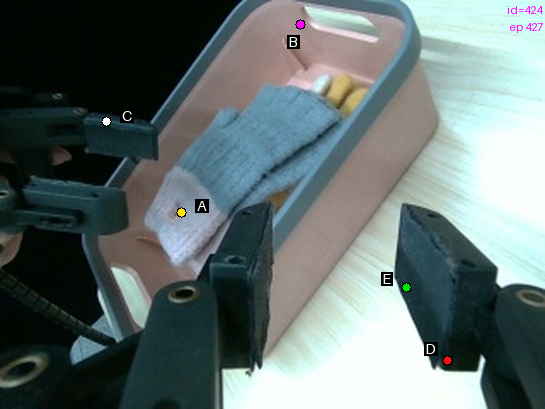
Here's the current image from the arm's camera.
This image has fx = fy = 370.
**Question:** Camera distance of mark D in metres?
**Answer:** 0.074

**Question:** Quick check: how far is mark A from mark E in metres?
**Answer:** 0.193

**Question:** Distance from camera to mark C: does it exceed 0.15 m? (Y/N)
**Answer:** Y.

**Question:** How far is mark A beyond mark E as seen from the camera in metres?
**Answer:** 0.165

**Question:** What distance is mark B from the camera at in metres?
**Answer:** 0.321

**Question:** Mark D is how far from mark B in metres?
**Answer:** 0.311

